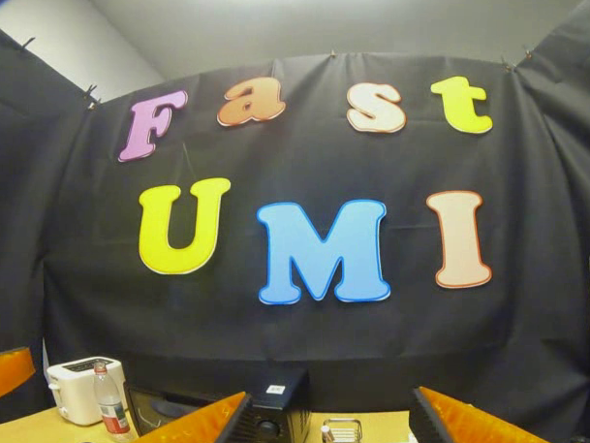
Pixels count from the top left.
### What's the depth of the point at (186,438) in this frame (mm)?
About 84 mm.

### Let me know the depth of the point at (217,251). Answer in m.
About 0.850 m.

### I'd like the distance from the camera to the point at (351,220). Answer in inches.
About 31.9 in.

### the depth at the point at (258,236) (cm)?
About 84.2 cm.

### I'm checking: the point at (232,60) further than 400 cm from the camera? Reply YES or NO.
NO.

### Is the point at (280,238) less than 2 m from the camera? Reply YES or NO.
YES.

